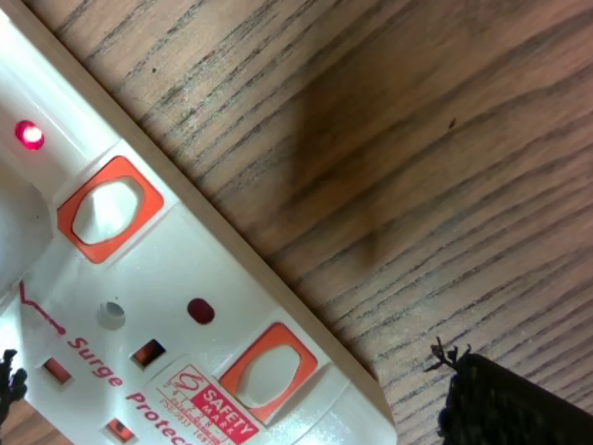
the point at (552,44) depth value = 12 cm
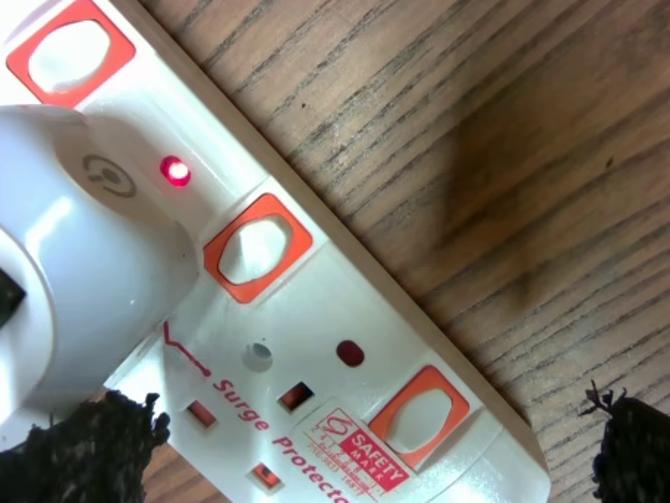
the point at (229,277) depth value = 11 cm
